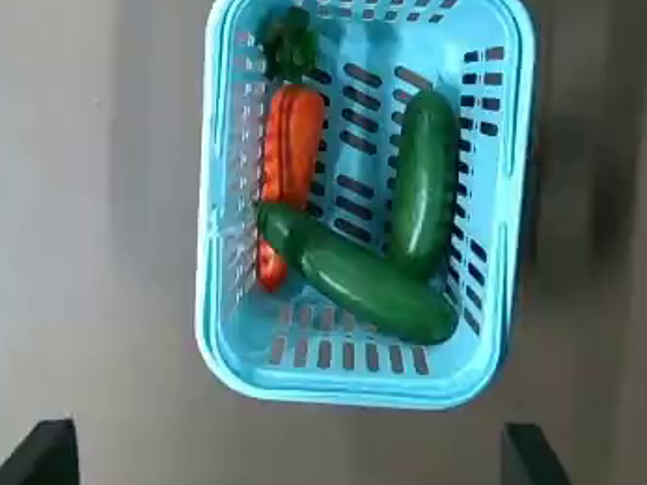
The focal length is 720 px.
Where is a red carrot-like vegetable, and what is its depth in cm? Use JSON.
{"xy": [297, 107], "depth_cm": 54.9}
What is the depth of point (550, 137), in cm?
59.2
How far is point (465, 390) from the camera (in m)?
0.448
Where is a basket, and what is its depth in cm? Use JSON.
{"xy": [403, 28], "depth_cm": 57.2}
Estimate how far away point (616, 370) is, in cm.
61.6
